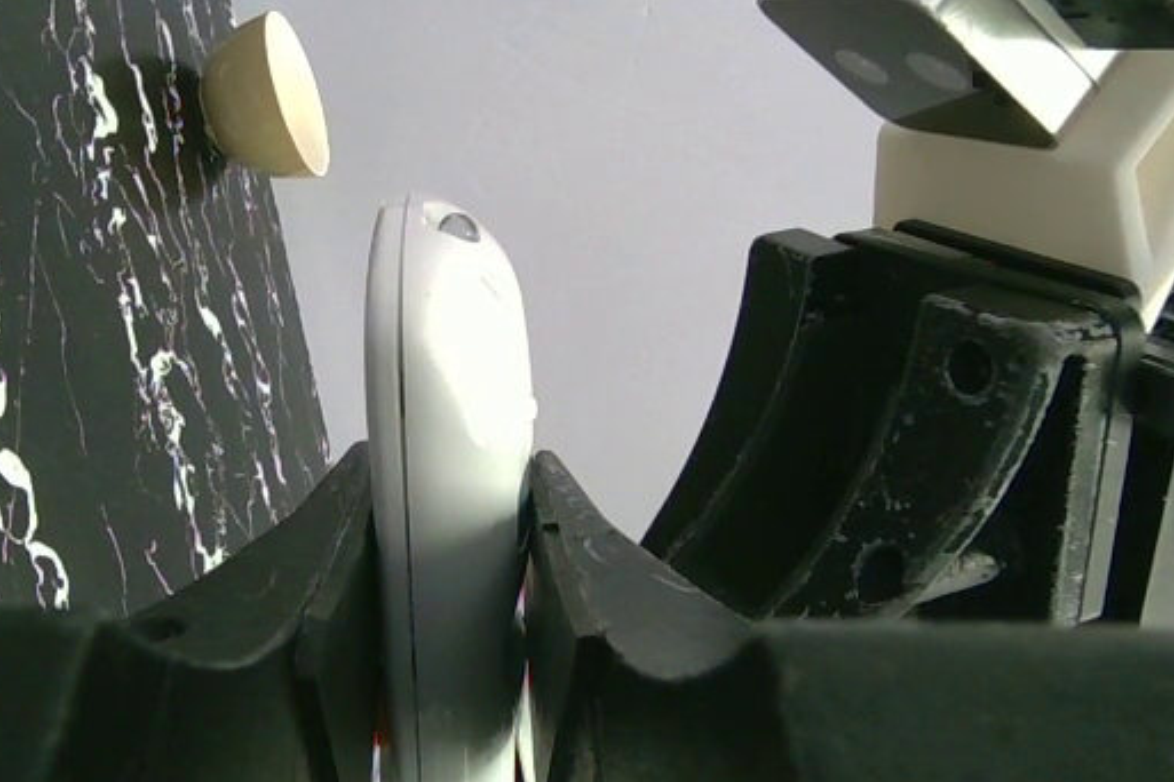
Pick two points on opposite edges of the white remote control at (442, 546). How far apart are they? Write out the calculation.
Actual size ≈ 1.7 cm
Opposite edges: (379, 549), (519, 543)
Size in the image = √((519 − 379)² + (549 − 543)²) = 140 px
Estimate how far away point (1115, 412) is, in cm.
12.4
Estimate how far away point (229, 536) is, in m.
0.502
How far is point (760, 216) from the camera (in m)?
0.740
